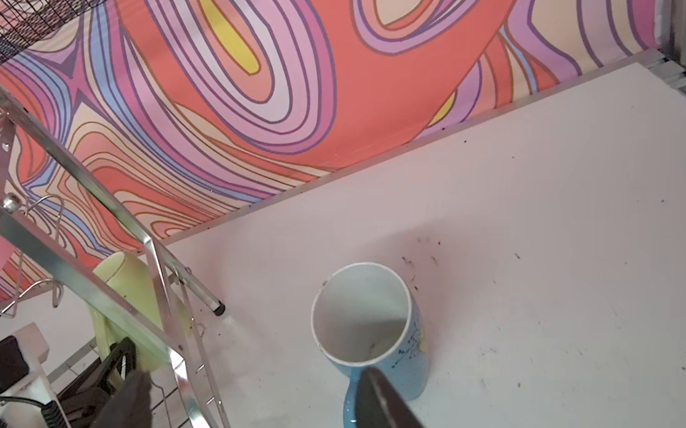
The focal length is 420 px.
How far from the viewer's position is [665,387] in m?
0.37

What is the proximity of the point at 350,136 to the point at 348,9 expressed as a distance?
0.567 ft

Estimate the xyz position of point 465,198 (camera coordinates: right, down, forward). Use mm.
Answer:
(129, -20, 515)

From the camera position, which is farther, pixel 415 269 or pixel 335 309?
pixel 415 269

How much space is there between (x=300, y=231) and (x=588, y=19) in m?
0.41

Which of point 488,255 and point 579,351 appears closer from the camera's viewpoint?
point 579,351

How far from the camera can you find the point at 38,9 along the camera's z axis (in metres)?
0.42

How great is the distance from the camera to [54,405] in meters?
0.29

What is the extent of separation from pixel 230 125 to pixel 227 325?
253mm

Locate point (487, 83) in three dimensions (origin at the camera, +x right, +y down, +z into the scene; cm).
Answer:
(17.8, -16.0, 57.9)

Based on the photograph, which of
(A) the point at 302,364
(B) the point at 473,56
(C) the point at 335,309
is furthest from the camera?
(B) the point at 473,56

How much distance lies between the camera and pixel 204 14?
46.3 centimetres

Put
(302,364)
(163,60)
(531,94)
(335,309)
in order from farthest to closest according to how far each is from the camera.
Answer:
(531,94) → (163,60) → (302,364) → (335,309)

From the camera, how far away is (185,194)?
2.120ft

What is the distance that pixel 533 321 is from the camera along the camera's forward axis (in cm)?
41.8

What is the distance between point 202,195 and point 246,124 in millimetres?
150

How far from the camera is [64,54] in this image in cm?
46.6

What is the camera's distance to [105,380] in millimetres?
342

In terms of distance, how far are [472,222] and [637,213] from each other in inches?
5.19

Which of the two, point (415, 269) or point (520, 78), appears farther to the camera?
point (520, 78)

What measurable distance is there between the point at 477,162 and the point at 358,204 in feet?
0.48

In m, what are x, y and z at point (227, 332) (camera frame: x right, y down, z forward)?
(-0.146, 0.136, 0.519)

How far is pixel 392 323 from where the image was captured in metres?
0.42
